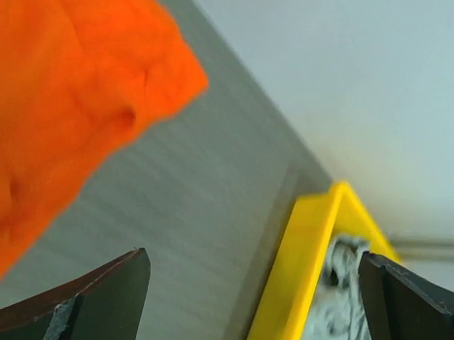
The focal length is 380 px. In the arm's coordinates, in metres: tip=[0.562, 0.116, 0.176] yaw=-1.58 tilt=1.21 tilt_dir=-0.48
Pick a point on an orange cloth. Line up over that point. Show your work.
Orange cloth: at (64, 68)
Where the gripper would land: (75, 259)
Gap right in the image ≈ -0.024 m
Gap up in the image ≈ 0.113 m
Image right, in the arm's axes = (cos(yaw), sin(yaw)) = (cos(-1.58), sin(-1.58)) = (-0.009, -1.000)
Image up, in the arm's axes = (-sin(yaw), cos(yaw)) = (1.000, -0.009)
Move = gap right * image right + gap up * image up = -0.024 * (-0.009, -1.000) + 0.113 * (1.000, -0.009) = (0.113, 0.023) m
New position = tip + move = (0.562, 0.116) + (0.113, 0.023) = (0.675, 0.139) m
Distance to move = sqrt(0.113^2 + 0.023^2) = 0.115 m
Lined up before the move (within 0.02 m)? 0.115 >= 0.02, so no
